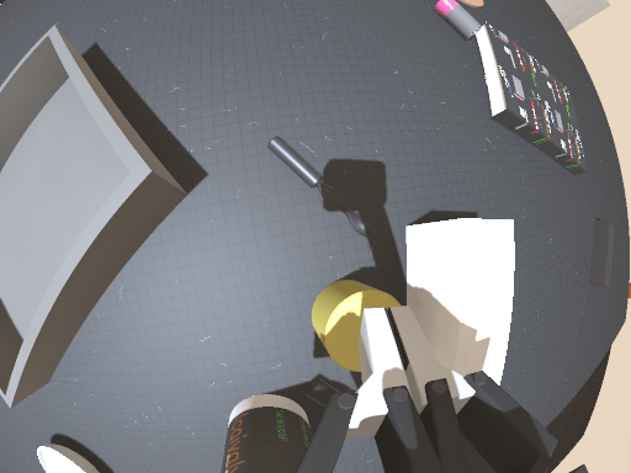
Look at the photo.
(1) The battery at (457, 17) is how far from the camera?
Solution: Approximately 175 mm.
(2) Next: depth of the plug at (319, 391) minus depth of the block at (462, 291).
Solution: Approximately 30 mm.
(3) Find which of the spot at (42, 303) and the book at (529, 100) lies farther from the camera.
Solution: The book at (529, 100).
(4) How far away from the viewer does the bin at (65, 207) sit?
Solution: Approximately 124 mm.
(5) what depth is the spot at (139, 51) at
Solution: Approximately 138 mm.
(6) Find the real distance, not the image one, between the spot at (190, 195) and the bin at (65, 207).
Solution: Approximately 103 mm.
